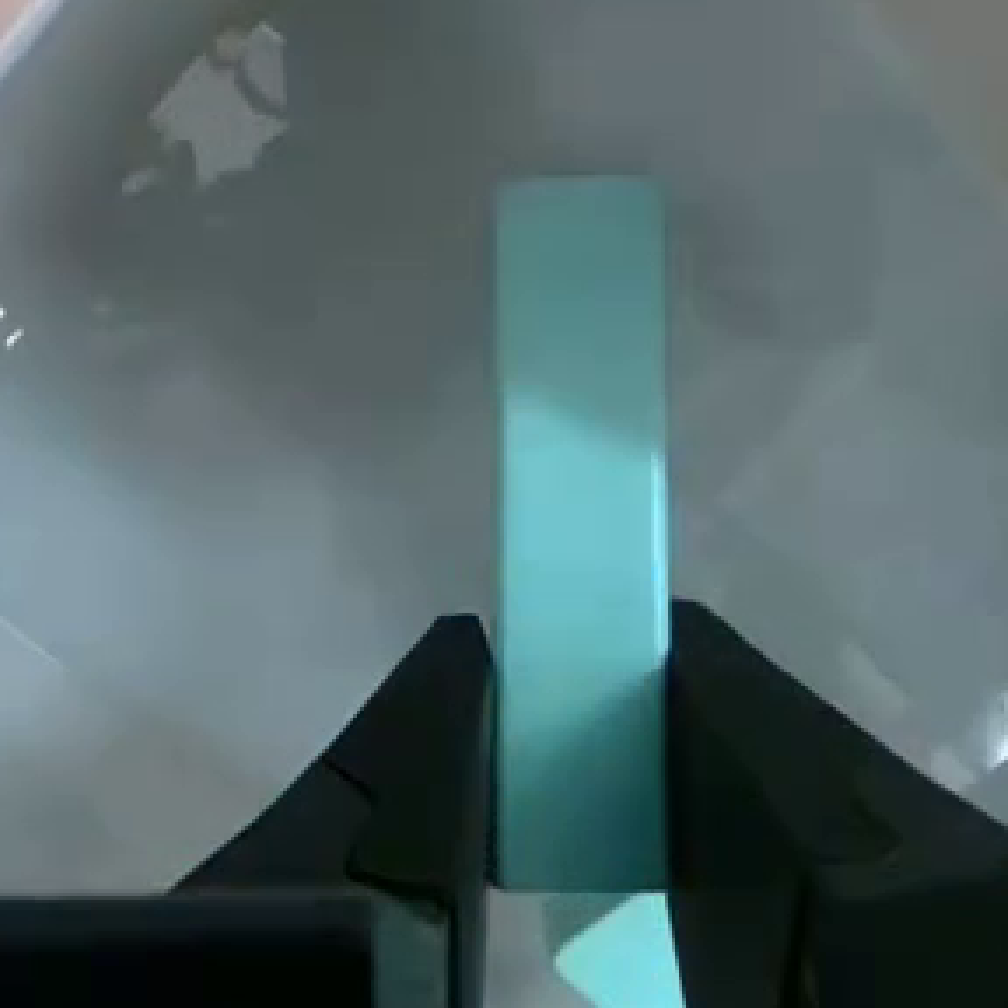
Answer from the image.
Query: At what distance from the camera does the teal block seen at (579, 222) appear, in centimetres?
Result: 10
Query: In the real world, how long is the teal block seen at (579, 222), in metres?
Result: 0.06
